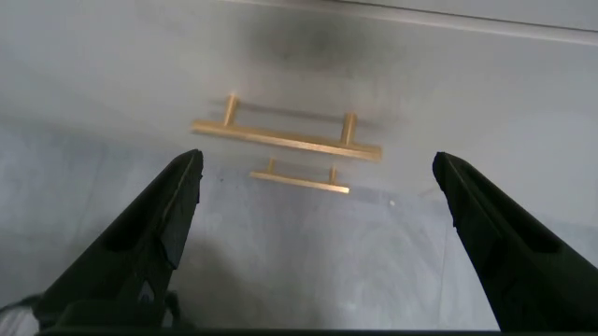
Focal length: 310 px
Question: Give me the depth of the point at (258, 232). I need it in cm.
Answer: Depth: 63.9 cm.

Question: how far away is the point at (258, 232) from the point at (437, 240)
I need it in cm.
Answer: ~37.1 cm

Question: How much farther into the scene does the point at (437, 240) lie than the point at (53, 69)? I need it in cm.
Answer: About 30.5 cm.

Question: Need to know the nearer one: the point at (318, 217) or the point at (28, 19).
Answer: the point at (28, 19)

